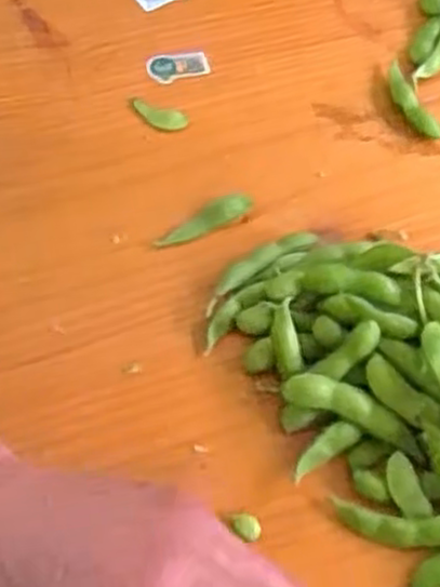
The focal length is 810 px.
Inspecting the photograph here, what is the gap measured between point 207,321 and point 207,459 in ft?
0.200

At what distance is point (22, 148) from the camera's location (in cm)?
41.4

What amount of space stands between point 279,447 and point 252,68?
0.215 m

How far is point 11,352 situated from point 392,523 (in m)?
0.174

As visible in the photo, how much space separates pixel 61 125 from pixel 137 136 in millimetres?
42

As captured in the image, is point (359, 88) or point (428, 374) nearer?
point (428, 374)

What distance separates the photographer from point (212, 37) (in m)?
0.456

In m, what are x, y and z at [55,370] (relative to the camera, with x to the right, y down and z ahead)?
(-0.072, 0.032, 0.360)

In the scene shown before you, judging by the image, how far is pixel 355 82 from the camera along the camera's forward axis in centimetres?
44.5

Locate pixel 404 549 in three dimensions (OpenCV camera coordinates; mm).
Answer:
(72, 98, 336)

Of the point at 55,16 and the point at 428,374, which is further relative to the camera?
the point at 55,16

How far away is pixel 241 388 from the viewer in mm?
363

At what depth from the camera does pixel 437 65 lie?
445mm

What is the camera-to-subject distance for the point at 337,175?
416 millimetres

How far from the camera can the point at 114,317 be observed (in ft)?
1.230

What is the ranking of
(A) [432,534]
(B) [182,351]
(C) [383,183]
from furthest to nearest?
(C) [383,183] → (B) [182,351] → (A) [432,534]

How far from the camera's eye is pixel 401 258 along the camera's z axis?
358mm

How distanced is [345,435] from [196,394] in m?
0.065

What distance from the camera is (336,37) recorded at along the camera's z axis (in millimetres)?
462

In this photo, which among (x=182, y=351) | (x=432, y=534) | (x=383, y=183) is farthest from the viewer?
(x=383, y=183)

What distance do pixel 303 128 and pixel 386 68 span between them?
0.064m

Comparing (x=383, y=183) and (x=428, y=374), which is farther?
(x=383, y=183)

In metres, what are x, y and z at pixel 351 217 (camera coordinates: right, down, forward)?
(0.066, -0.039, 0.405)
